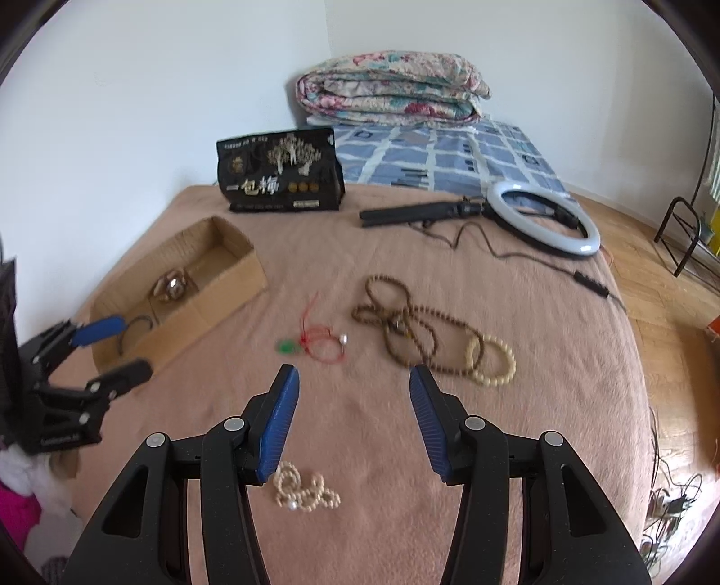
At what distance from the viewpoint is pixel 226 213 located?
0.510m

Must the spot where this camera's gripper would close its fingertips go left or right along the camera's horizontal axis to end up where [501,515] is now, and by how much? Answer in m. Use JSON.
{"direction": "right", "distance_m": 0.031}

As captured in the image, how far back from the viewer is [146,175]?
47.6 centimetres

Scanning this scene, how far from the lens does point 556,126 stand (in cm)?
94.8

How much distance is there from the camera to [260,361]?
0.282 m

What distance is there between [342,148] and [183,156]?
1.486ft

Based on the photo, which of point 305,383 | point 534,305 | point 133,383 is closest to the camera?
point 133,383

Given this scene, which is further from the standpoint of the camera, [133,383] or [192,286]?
[192,286]

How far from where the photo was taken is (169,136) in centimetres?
49.5

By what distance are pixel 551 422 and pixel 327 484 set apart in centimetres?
22.0

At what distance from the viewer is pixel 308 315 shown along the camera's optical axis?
0.320 meters

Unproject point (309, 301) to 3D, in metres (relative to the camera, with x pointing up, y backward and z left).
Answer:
(-0.003, -0.333, 0.054)

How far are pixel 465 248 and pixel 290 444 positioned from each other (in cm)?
34.2

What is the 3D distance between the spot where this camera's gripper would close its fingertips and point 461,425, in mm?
64

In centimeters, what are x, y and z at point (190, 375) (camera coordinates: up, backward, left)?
(-8.9, -27.1, 18.9)

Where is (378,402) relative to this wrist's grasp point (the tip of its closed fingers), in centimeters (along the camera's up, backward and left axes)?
(-5.9, -11.5, -2.2)

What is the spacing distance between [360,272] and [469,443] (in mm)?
303

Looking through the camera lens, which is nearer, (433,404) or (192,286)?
(433,404)

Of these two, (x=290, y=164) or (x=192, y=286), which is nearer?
(x=192, y=286)

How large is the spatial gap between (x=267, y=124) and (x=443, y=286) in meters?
0.918

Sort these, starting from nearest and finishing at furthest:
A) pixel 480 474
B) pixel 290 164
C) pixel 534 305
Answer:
pixel 480 474 < pixel 534 305 < pixel 290 164

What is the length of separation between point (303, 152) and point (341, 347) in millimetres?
324

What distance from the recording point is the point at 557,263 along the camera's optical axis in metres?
0.347

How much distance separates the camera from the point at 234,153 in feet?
1.382

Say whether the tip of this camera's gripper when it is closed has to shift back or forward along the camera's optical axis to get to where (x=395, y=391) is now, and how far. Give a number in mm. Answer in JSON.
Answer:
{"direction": "forward", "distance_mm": 121}

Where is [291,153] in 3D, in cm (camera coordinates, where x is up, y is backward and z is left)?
(24.4, -40.9, 10.5)

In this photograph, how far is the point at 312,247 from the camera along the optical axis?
1.327 feet
